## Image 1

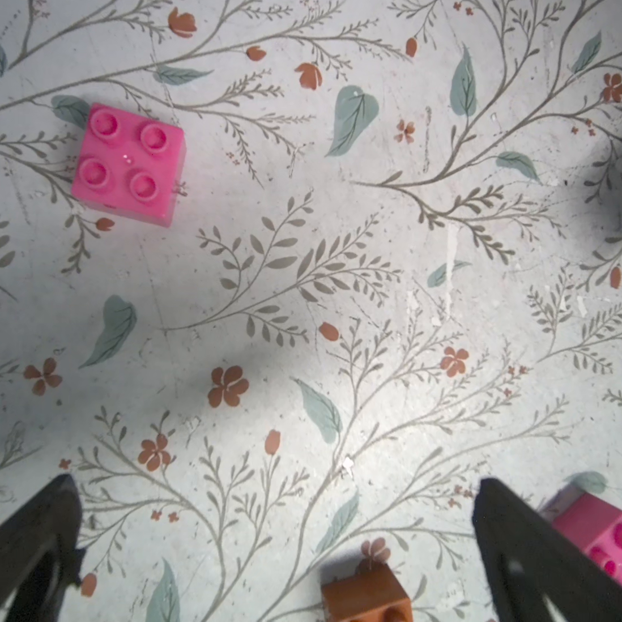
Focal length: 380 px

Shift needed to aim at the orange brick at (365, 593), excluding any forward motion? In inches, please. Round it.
right by 1 inch, then down by 3 inches
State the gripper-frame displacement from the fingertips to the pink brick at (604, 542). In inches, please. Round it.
right by 5 inches, then down by 3 inches, then forward by 2 inches
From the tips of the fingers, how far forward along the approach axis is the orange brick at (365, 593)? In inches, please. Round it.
1 inch
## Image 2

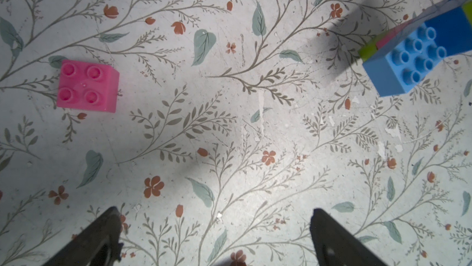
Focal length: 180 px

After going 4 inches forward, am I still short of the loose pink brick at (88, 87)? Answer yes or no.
no
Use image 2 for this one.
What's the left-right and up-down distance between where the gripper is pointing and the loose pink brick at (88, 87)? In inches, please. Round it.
left by 4 inches, then up by 2 inches
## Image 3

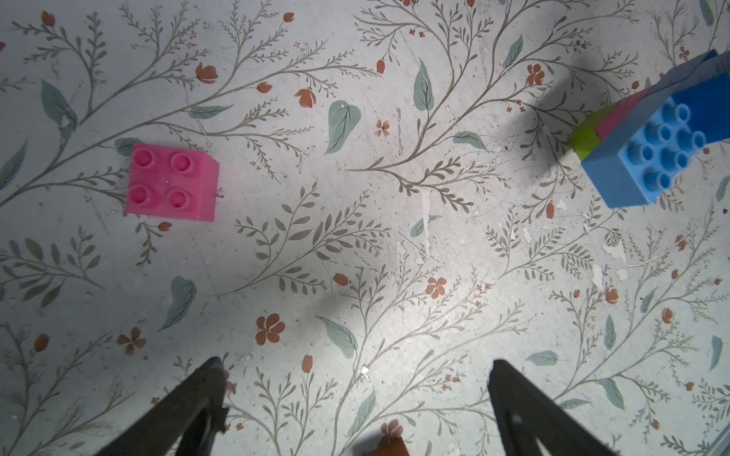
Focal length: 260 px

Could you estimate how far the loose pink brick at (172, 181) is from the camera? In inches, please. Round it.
5 inches
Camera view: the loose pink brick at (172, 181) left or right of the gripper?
left
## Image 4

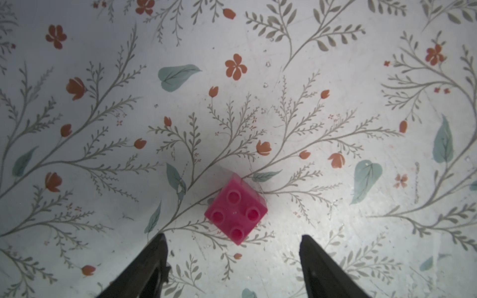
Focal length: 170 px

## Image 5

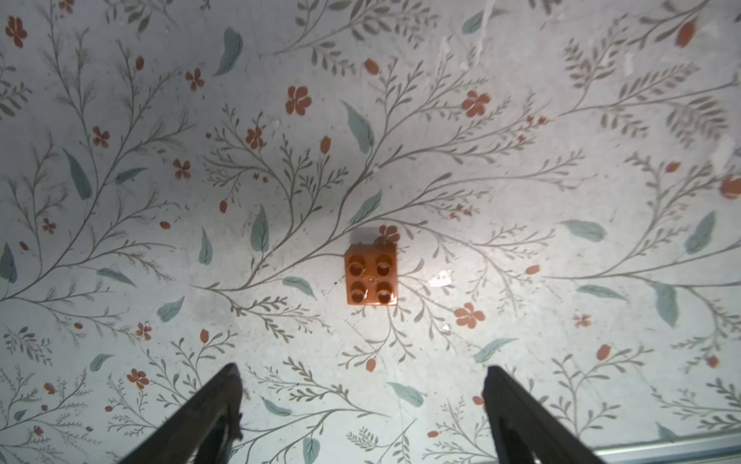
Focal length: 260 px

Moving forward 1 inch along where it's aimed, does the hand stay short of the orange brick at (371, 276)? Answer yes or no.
yes
